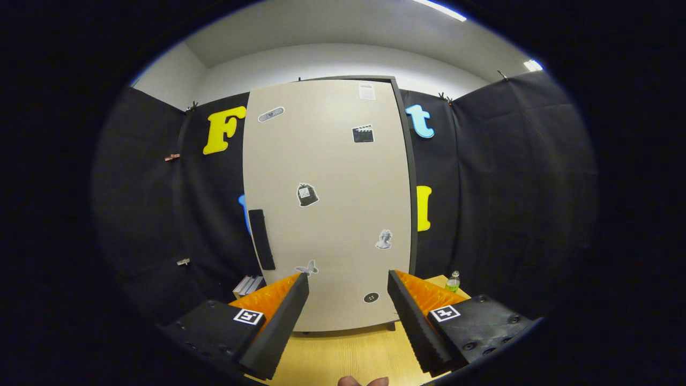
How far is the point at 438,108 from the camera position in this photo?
0.93m

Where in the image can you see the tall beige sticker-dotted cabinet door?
(327,203)

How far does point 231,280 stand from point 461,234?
1.46 meters

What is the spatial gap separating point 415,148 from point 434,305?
1.01 meters

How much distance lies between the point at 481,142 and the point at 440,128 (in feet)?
0.96

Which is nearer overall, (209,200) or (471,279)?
(209,200)

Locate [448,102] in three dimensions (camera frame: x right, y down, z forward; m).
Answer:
(0.740, -0.827, 0.941)

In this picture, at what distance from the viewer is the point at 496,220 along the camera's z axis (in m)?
0.73

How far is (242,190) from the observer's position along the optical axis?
689 millimetres

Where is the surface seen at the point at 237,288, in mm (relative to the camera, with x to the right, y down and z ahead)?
(-363, 334, 420)

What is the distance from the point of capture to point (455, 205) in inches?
40.17

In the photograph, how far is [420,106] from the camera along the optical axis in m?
0.91

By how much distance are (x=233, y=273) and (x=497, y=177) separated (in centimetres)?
154.6

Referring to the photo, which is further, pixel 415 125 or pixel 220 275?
pixel 415 125

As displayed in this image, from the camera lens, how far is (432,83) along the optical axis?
0.95 metres

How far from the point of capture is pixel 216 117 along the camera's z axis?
0.63 meters

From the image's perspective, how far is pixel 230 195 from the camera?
680mm

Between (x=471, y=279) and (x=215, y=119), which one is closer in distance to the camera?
(x=215, y=119)
